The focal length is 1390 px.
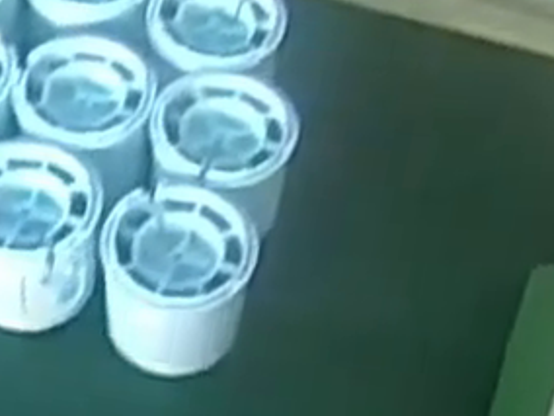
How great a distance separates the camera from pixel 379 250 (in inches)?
23.27

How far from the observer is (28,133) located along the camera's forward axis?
52.5 cm

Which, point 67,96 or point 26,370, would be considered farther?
point 26,370

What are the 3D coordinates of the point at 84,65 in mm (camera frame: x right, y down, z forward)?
(-76, -56, 547)

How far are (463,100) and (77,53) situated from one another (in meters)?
0.177

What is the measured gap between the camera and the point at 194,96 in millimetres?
542

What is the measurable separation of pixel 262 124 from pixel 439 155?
0.351 ft

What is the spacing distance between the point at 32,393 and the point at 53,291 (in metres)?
0.095

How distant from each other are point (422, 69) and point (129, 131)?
16.0cm

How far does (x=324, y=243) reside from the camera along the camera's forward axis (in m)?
0.593

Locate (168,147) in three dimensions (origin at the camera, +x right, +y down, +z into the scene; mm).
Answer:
(-41, -23, 530)

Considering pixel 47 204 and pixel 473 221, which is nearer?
pixel 47 204

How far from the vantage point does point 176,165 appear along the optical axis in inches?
20.76

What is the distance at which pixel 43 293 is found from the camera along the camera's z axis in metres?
0.510

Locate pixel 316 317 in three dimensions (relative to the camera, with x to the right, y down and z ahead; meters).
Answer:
(0.016, 0.045, 0.580)

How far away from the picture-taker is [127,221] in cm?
50.5

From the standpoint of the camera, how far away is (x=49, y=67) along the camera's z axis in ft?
1.790

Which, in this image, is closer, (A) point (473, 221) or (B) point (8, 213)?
(B) point (8, 213)

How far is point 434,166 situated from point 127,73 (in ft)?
0.480

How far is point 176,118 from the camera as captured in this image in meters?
0.537

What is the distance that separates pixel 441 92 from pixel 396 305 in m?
0.104
